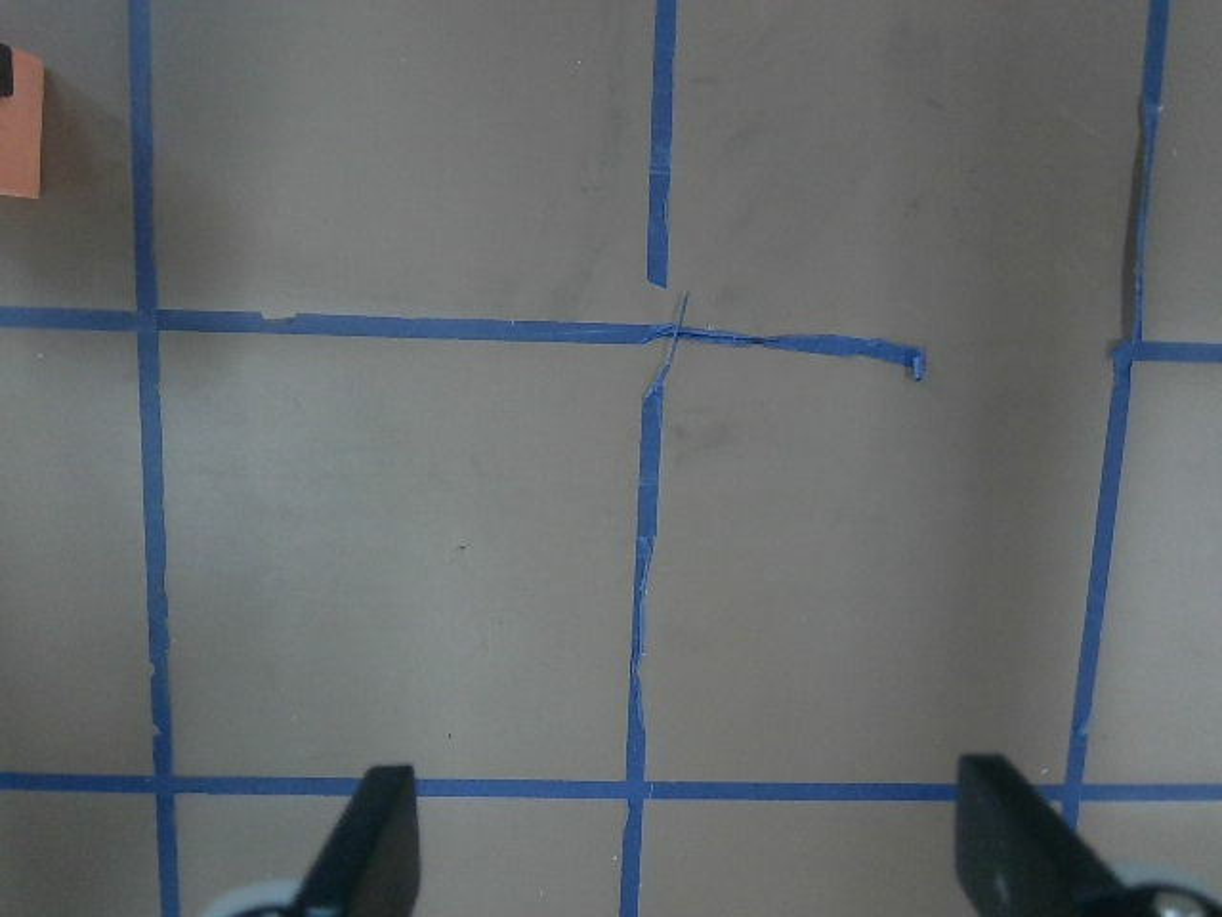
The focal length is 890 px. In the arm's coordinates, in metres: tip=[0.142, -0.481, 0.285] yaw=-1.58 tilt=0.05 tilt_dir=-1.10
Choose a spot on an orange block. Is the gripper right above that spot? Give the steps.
Orange block: pixel (20, 176)
Going straight down, the gripper lands at: (617, 531)
Gap right in the picture ~ -0.258 m
Gap up in the picture ~ 0.170 m
Picture right, in the arm's axes = (cos(yaw), sin(yaw)) = (cos(-1.58), sin(-1.58)) = (-0.009, -1.000)
Picture up, in the arm's axes = (-sin(yaw), cos(yaw)) = (1.000, -0.009)
Move = gap right * picture right + gap up * picture up = -0.258 * (-0.009, -1.000) + 0.170 * (1.000, -0.009) = (0.172, 0.256) m
Goal = tip + move = (0.142, -0.481) + (0.172, 0.256) = (0.314, -0.225) m
Distance to move = sqrt(0.172**2 + 0.256**2) = 0.308 m
Lined up (within 0.02 m)? 0.308 >= 0.02, so no
